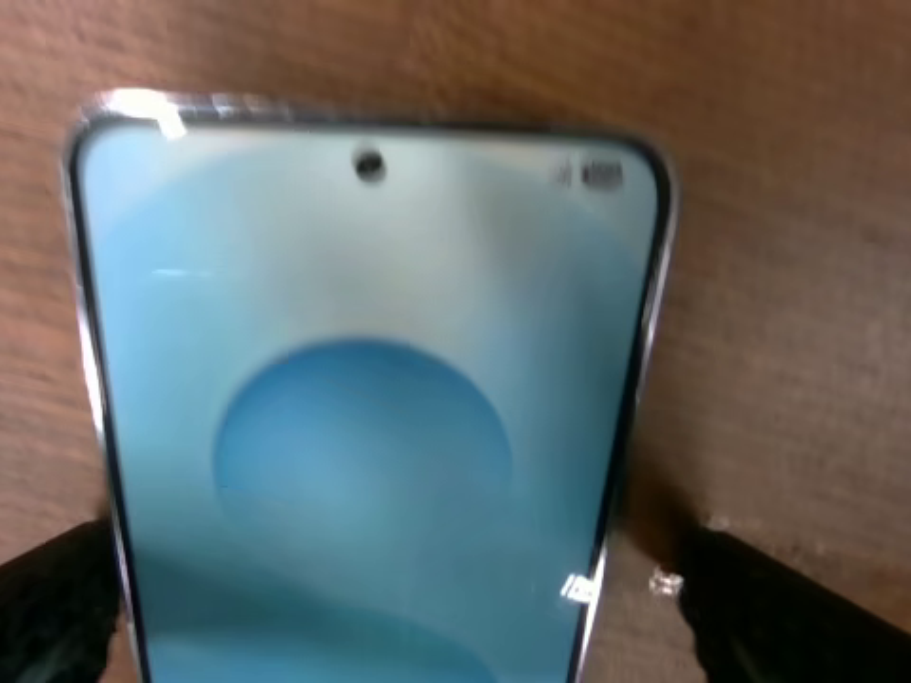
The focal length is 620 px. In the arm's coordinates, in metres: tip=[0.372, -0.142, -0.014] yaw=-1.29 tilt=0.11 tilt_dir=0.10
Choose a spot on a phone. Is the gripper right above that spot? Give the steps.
Phone: pixel (369, 285)
Where the gripper would land: (405, 560)
Offset right in the image ~ -0.004 m
Offset up in the image ~ 0.046 m
Image right, in the arm's axes = (cos(yaw), sin(yaw)) = (cos(-1.29), sin(-1.29)) = (0.277, -0.961)
Image up, in the arm's axes = (-sin(yaw), cos(yaw)) = (0.961, 0.277)
Move = offset right * image right + offset up * image up = -0.004 * (0.277, -0.961) + 0.046 * (0.961, 0.277) = (0.043, 0.017) m
Target = tip + move = (0.372, -0.142) + (0.043, 0.017) = (0.415, -0.125) m
Length of the move = sqrt(0.043**2 + 0.017**2) = 0.046 m
Lined up (within 0.02 m)? 0.046 >= 0.02, so no
